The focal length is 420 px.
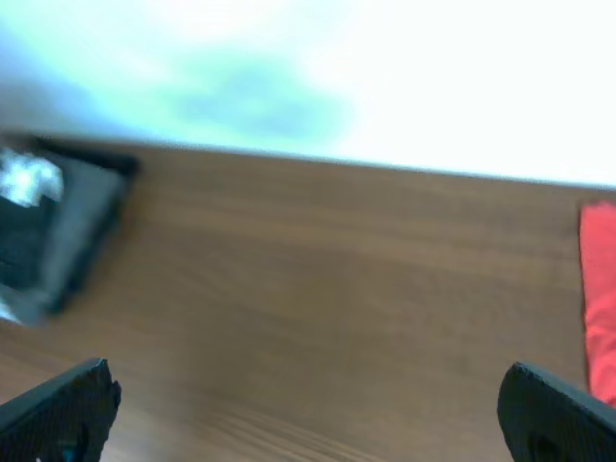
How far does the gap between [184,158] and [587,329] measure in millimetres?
633

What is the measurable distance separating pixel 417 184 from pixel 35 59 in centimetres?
61.3

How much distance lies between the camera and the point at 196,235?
648 millimetres

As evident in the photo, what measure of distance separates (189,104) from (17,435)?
62.7 centimetres

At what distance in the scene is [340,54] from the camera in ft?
1.53

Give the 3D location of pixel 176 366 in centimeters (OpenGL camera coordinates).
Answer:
(-17.9, -18.4, -56.5)

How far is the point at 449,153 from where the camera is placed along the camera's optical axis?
0.57 meters

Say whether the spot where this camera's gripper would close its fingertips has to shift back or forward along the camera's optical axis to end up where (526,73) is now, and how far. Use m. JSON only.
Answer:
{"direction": "forward", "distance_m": 0.325}

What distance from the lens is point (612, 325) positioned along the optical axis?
0.46 m

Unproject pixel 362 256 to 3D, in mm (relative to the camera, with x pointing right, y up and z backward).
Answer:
(74, -34, -569)

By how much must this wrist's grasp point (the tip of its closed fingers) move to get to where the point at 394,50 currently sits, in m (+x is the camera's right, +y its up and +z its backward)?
(0.092, 0.225, -0.344)

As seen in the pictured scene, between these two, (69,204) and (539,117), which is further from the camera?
(69,204)

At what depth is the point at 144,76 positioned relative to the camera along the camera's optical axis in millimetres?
599

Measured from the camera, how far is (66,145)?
82.0cm

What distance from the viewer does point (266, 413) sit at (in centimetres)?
51.1

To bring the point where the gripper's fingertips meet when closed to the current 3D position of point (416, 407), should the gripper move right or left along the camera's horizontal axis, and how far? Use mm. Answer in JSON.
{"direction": "right", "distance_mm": 124}

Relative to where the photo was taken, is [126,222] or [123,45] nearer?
[123,45]

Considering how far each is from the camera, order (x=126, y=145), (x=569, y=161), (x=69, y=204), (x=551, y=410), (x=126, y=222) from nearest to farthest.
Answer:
1. (x=551, y=410)
2. (x=569, y=161)
3. (x=69, y=204)
4. (x=126, y=222)
5. (x=126, y=145)

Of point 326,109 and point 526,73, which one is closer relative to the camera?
point 526,73

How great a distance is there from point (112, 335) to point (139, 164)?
303 millimetres

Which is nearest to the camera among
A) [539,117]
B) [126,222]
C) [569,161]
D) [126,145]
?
[539,117]

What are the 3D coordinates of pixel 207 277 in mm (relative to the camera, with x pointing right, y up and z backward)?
(-148, -69, -611)

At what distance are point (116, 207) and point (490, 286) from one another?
0.59 meters

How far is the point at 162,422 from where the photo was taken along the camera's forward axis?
536 millimetres

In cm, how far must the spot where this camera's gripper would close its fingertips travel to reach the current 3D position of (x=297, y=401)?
44.9

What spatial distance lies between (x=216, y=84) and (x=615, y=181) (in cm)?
54.0

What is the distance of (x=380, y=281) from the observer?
0.55 m
